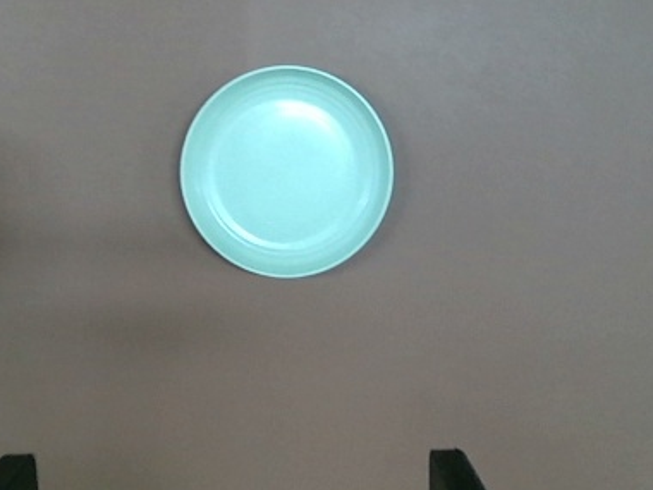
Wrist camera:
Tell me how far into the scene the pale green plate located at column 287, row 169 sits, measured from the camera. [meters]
It's about 0.632 m away.

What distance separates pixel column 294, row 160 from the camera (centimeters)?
I'd estimate 63.1 cm.

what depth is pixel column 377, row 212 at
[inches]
Pixel column 377, row 212 sits about 24.8 in away.

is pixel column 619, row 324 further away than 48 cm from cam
yes

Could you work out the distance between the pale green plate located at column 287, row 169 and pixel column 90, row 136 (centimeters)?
~19.3 cm

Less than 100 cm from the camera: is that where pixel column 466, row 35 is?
yes

